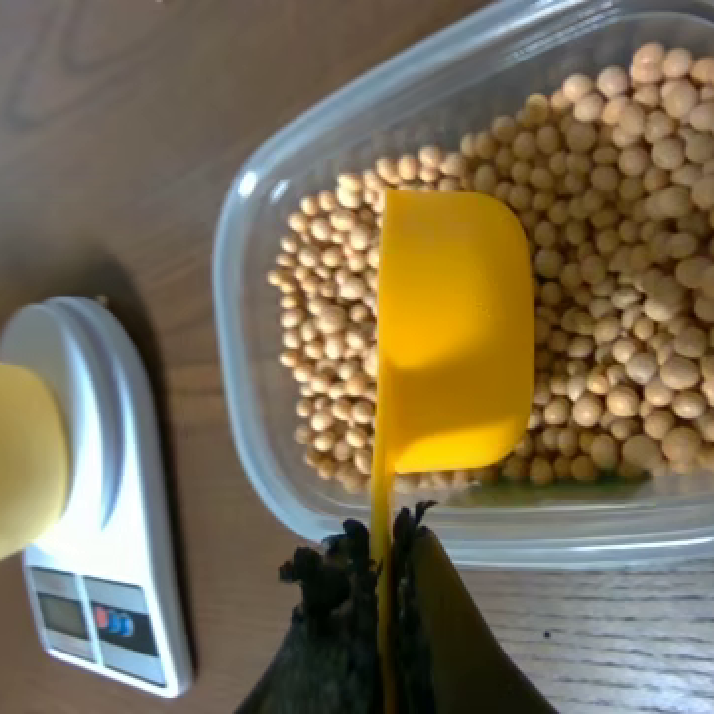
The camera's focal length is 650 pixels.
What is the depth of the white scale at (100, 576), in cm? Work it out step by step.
Real size ≈ 21.7 cm
Edges: (62, 299), (116, 678)
Apparent size = √((116 − 62)² + (678 − 299)²) = 383 px
Depth = focal length × real size ÷ apparent size = 650 × 21.7 ÷ 383 = 36.8 cm
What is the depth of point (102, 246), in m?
0.39
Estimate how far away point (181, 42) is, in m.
0.33
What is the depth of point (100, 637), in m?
0.37
